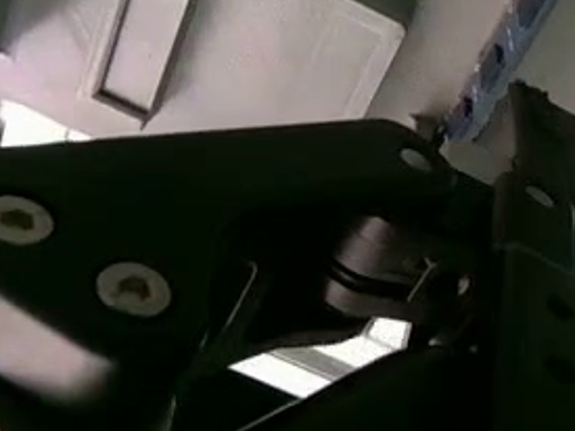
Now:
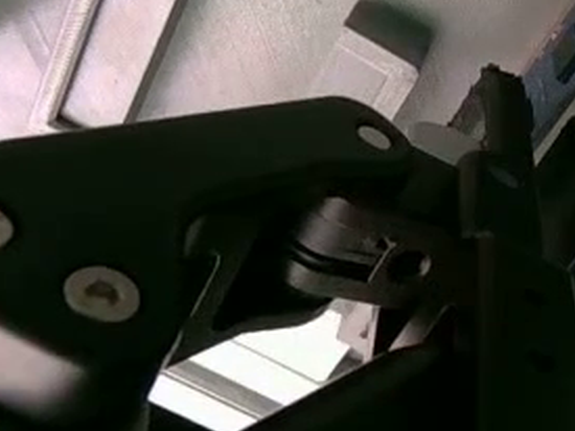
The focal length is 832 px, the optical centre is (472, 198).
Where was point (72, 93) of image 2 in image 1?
[110, 70]
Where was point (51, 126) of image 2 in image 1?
[94, 99]
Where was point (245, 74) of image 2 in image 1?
[257, 44]
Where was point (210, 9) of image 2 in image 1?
out of view
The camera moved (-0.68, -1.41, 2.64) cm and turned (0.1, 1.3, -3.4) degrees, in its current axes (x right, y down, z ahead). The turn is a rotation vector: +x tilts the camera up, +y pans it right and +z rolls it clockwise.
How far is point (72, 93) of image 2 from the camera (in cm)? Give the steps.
Match in image 1: (110, 70)
Lens distortion: small
Corrected for the turn = (110, 70) rotated by (-0.1, -1.3, 3.4) degrees = (96, 48)
Disparity in y = 48 - 93 = -45 px
Pixels from centre = 48 - 198 = -150 px
Depth = (focal length · move down - pixels from centre · move ahead) / disparity = (832 · (-1.41) - (-150) · 2.64) / (-45) = (-1173.12 - (-396)) / (-45) = -777.12 / (-45) = 17.3 cm
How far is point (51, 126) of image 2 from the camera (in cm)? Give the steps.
Match in image 1: (94, 99)
Lens distortion: small
Corrected for the turn = (94, 99) rotated by (-0.1, -1.3, 3.4) degrees = (78, 76)
Disparity in y = 76 - 126 = -50 px
Pixels from centre = 76 - 198 = -122 px
Depth = (focal length · move down - pixels from centre · move ahead) / disparity = (832 · (-1.41) - (-122) · 2.64) / (-50) = (-1173.12 - (-322.08)) / (-50) = -851.04 / (-50) = 17.0 cm
